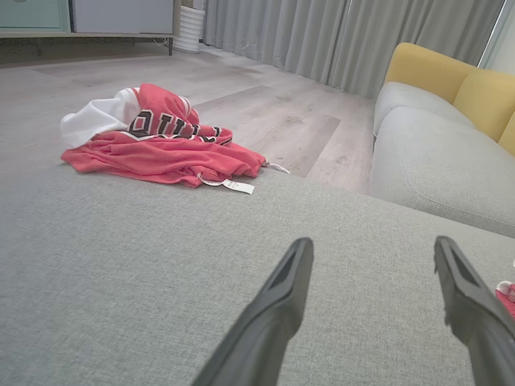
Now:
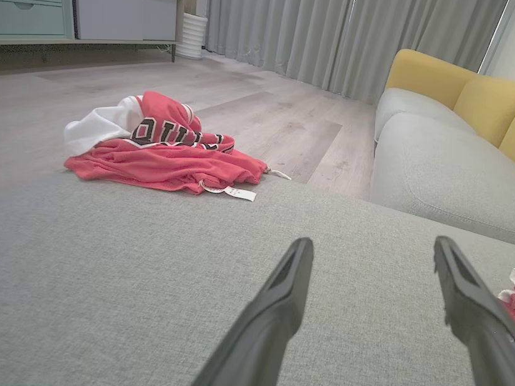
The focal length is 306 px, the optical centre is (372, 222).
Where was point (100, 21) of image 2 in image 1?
[96, 14]
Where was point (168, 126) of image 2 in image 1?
[165, 118]
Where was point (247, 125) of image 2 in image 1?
[245, 119]
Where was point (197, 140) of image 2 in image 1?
[194, 132]
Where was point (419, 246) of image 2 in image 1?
[418, 239]
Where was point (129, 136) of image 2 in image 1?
[126, 128]
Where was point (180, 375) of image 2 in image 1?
[179, 366]
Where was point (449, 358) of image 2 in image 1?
[447, 349]
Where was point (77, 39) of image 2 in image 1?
[73, 32]
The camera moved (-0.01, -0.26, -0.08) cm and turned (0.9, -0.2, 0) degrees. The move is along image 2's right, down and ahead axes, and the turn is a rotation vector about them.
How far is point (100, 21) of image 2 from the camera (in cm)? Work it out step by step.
Same point in image 1: (96, 14)
Lens distortion: too large to triangulate
Estimated depth ≈ 165.7 cm
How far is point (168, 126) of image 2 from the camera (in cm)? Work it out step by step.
Same point in image 1: (165, 118)
Lens distortion: small
Without the rotation = (165, 118) rotated by (-0.9, 0.2, 0) degrees = (168, 124)
Shift in y = 124 - 126 = -2 px, too small to triangulate
Estimated depth ≈ 35.5 cm
